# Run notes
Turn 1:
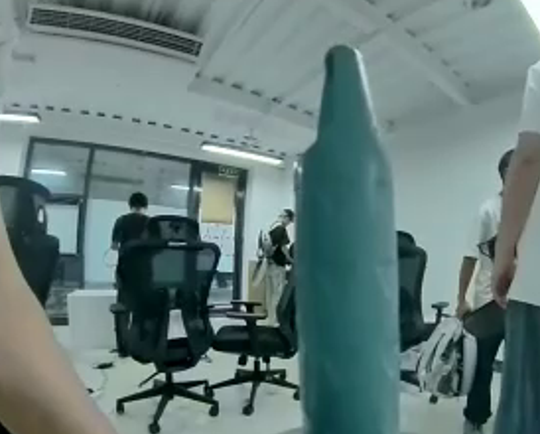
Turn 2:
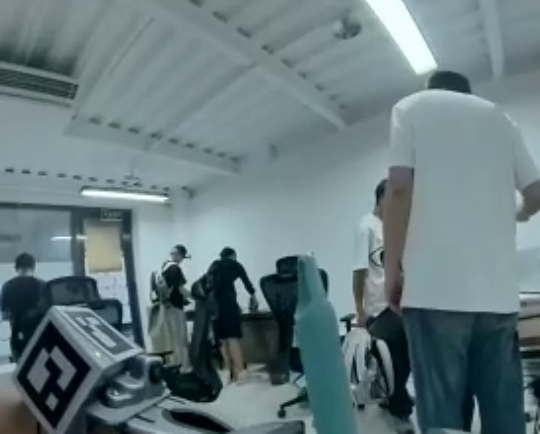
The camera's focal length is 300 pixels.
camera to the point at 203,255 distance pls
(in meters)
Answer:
4.66
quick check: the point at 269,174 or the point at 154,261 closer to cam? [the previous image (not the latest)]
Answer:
point at 154,261
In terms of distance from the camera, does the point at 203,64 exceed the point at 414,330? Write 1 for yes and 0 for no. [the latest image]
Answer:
1
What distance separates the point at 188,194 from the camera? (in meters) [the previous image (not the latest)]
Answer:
4.88
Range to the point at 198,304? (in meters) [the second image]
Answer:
1.95
